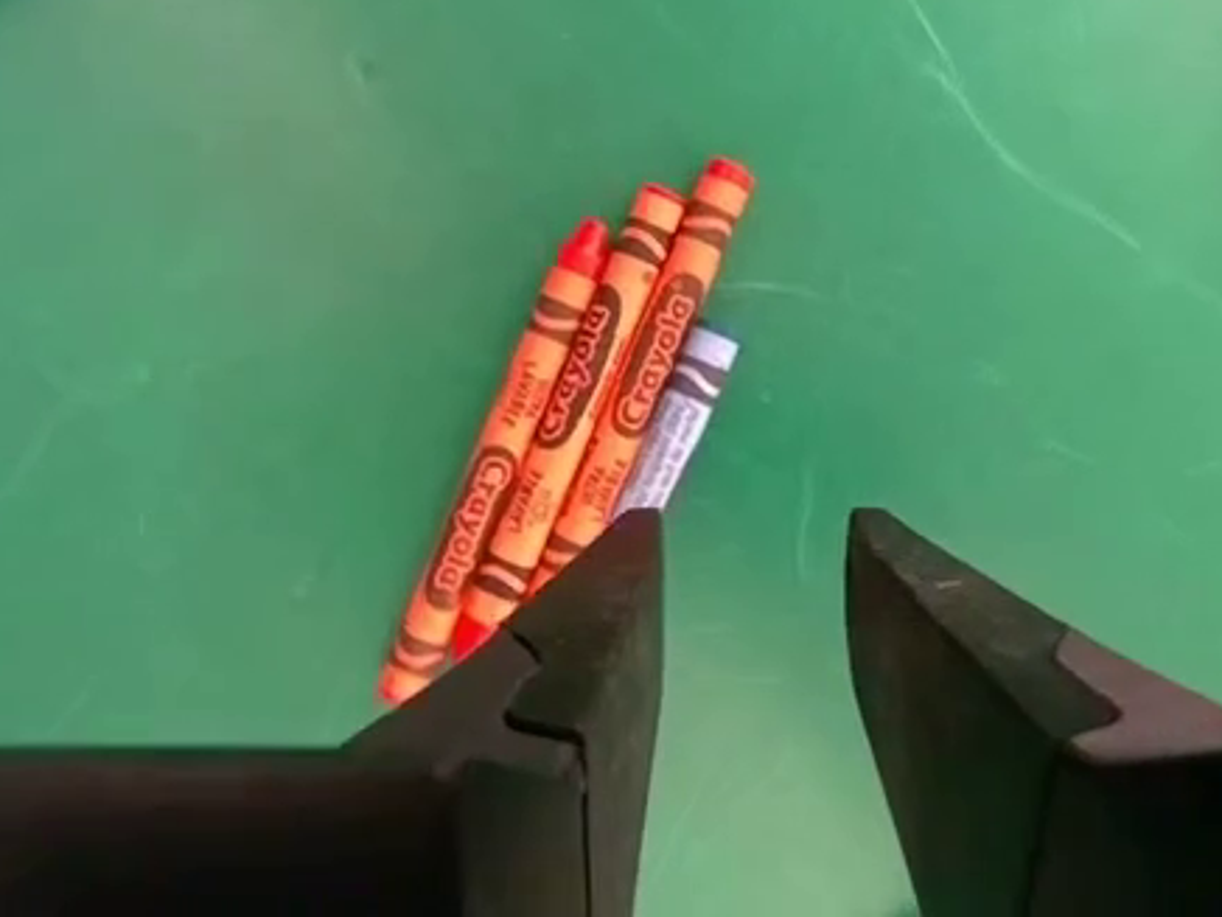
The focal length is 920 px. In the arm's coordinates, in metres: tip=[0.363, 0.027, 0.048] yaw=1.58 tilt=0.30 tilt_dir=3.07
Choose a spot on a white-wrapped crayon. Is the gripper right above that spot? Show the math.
White-wrapped crayon: pixel (707, 354)
Where the gripper would land: (739, 489)
Error right in the picture ≈ -0.006 m
Error up in the picture ≈ 0.024 m
Picture right, in the arm's axes = (cos(yaw), sin(yaw)) = (cos(1.58), sin(1.58)) = (-0.009, 1.000)
Picture up, in the arm's axes = (-sin(yaw), cos(yaw)) = (-1.000, -0.009)
Move = error right · picture right + error up · picture up = -0.006 · (-0.009, 1.000) + 0.024 · (-1.000, -0.009) = (-0.024, -0.006) m
New position = tip + move = (0.363, 0.027) + (-0.024, -0.006) = (0.339, 0.021) m
Length of the move = √((-0.024)² + (-0.006)²) = 0.025 m
Lined up (within 0.02 m)? 0.025 ≥ 0.02, so no
